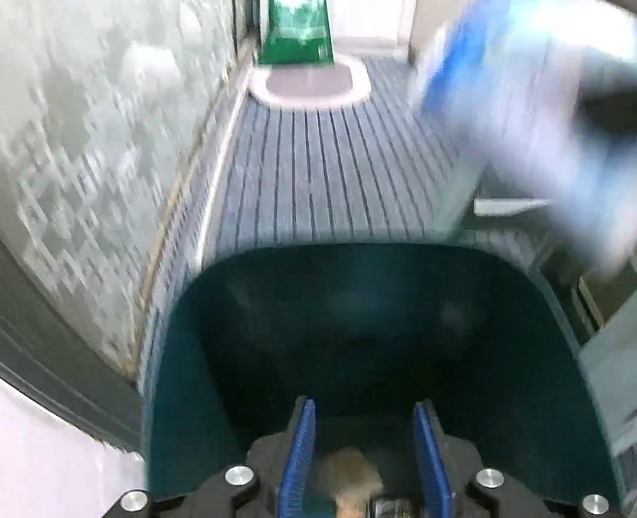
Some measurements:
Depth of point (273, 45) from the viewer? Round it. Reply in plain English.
Roughly 1.14 meters.
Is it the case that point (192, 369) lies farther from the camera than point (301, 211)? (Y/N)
N
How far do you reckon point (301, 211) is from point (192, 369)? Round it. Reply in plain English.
They're about 0.50 meters apart.
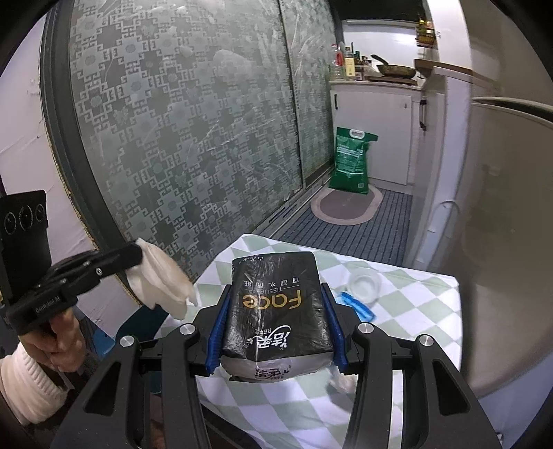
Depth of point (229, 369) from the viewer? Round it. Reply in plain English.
Roughly 0.08 meters.
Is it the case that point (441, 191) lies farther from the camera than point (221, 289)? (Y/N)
Y
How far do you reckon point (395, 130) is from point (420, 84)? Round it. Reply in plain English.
They're about 0.37 meters apart.
